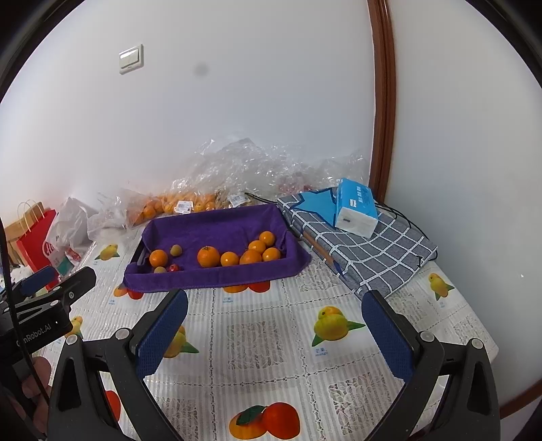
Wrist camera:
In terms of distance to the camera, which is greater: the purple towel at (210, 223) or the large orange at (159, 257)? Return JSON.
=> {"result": "purple towel"}
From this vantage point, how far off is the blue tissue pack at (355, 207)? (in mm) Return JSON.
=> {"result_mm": 413}
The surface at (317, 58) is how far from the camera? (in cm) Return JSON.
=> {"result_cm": 46.9}
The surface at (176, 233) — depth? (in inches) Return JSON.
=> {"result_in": 18.9}
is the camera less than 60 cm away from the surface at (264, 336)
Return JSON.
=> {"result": true}
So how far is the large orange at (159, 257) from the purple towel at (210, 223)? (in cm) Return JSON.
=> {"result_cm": 16.8}
